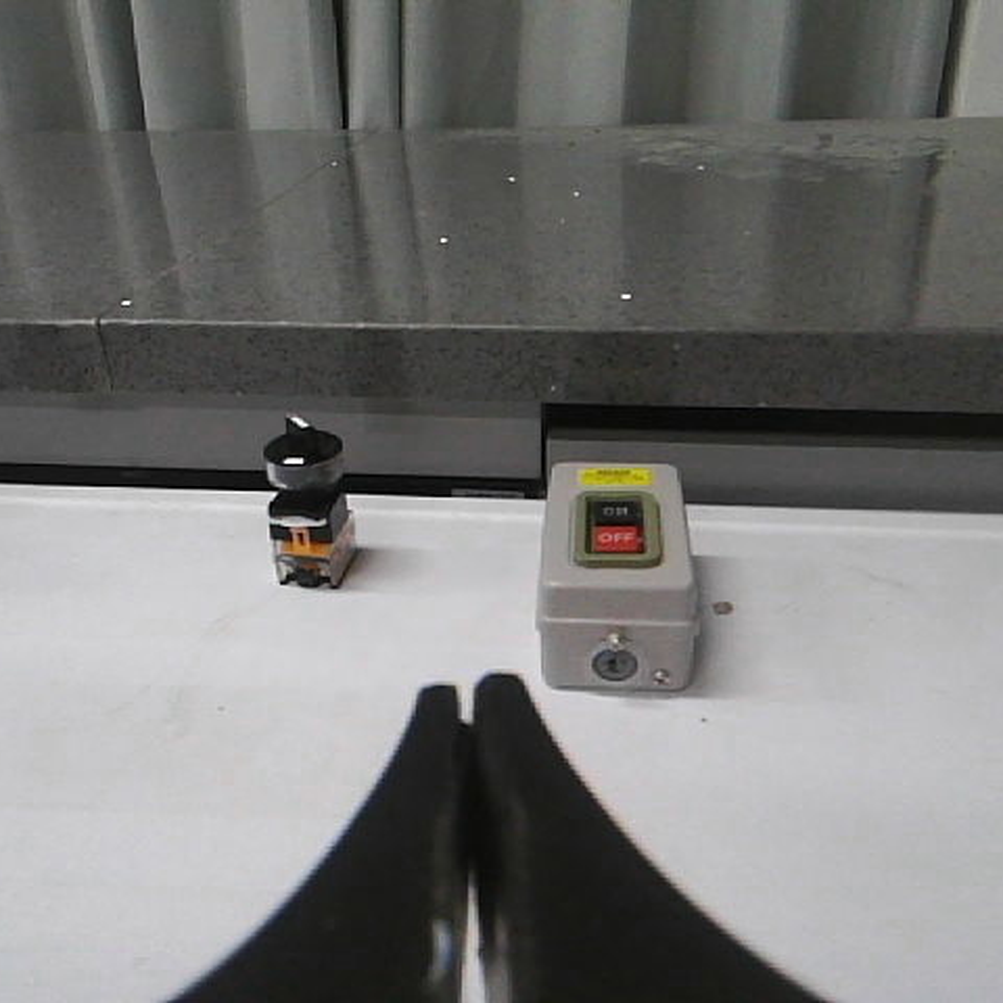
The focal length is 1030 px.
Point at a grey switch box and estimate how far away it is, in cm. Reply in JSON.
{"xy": [619, 621], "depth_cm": 37.6}
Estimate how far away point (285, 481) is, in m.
0.444
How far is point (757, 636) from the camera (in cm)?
42.4
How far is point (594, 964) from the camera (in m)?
0.063
